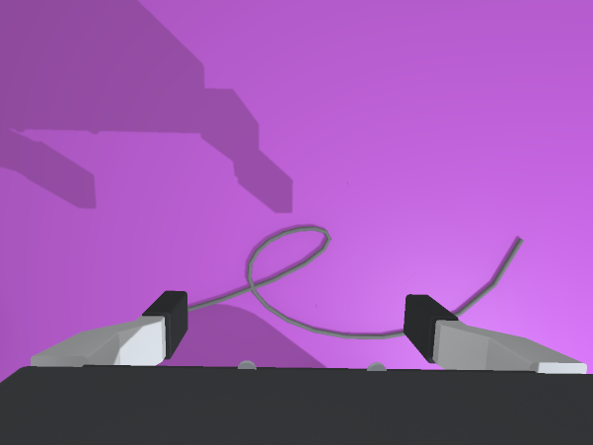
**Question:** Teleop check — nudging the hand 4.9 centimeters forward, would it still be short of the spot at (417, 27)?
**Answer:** Yes.

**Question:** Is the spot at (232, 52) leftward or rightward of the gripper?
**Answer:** Left.

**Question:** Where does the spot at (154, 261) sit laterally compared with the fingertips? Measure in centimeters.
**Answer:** 9.5 centimeters left.

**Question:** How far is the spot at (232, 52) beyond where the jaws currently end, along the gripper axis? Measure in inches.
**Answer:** Roughly 3.3 inches.

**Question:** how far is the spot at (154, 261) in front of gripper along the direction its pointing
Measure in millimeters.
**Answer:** Roughly 81 millimeters.

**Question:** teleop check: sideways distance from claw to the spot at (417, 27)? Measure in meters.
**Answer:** 0.082 meters right.

